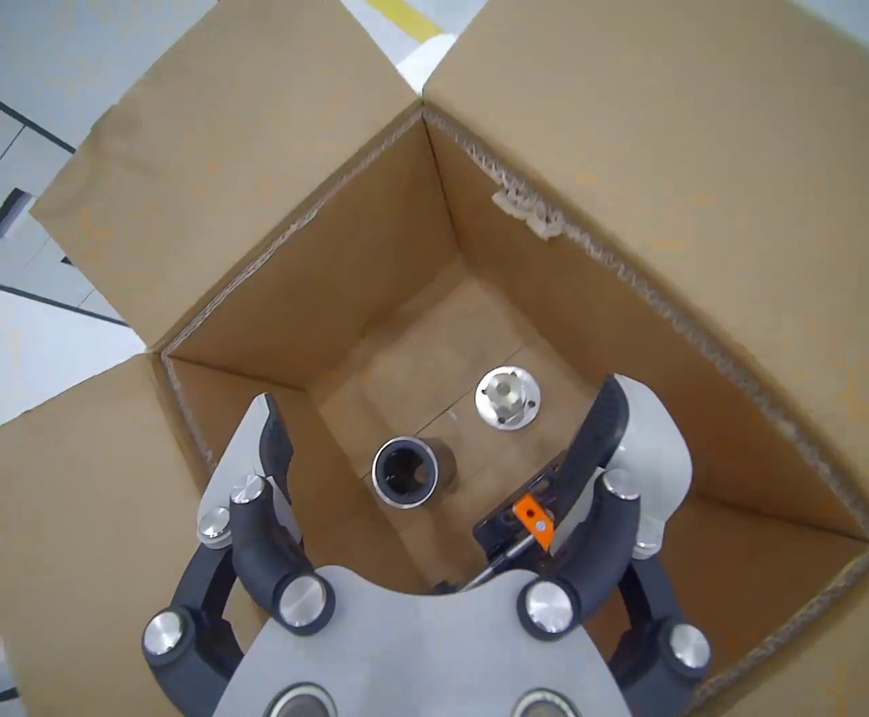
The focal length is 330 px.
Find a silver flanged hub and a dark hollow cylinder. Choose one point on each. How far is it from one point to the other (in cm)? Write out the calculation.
Silver flanged hub: at (508, 400), depth ≈ 28.7 cm
Dark hollow cylinder: at (409, 474), depth ≈ 26.2 cm
Offset in the image plane ≈ 10.1 cm
Depth offset = 28.7 - 26.2 = 2.5 cm
Total distance = sqrt(offset in the image plane^2 + depth offset^2) = sqrt(10.1^2 + 2.5^2) = 10.4 cm
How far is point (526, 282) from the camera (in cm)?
24.2
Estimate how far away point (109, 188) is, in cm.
18.8
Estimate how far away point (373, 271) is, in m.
0.272
